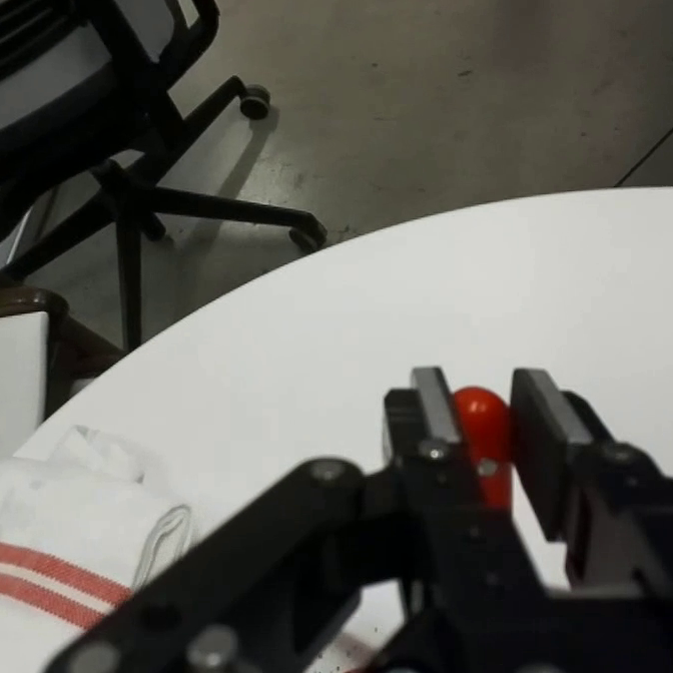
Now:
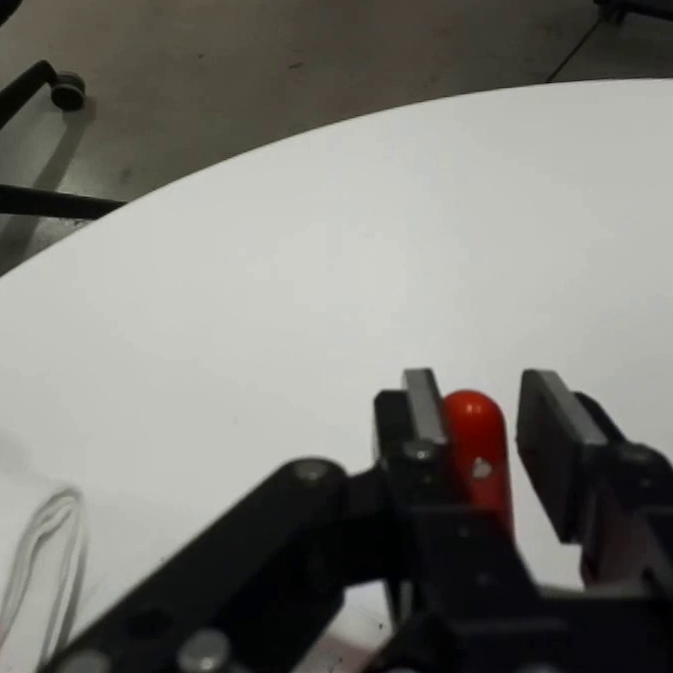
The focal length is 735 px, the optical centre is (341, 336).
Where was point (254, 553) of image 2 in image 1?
on the gripper
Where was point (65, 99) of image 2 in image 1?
[252, 109]
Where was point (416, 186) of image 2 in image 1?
[474, 276]
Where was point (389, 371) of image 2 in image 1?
hidden
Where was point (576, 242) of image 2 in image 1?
[599, 336]
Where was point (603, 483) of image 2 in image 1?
on the gripper
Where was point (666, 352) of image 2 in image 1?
[657, 439]
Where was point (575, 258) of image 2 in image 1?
[595, 350]
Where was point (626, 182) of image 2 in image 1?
[655, 283]
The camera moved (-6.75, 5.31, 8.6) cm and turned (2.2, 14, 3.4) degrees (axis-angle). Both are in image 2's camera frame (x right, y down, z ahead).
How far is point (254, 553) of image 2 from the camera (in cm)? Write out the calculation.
Match in image 1: it moves with the camera, so can't triangulate
Depth by eye ~ 10.1 cm
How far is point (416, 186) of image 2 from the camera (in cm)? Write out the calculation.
Match in image 1: (474, 276)
Lens distortion: small
Without the rotation = (474, 276) rotated by (-2.2, -14, -3.4) degrees = (290, 303)
Disparity in x = 290 - 416 = -126 px
Pixels from centre = 290 - 341 = -51 px
Depth = (focal length * move right - pixels from centre * move ahead) / disparity = (735 * (-6.75) - (-51) * 8.6) / (-126) = (-4961.25 - (-438.6)) / (-126) = -4522.65 / (-126) = 35.9 cm
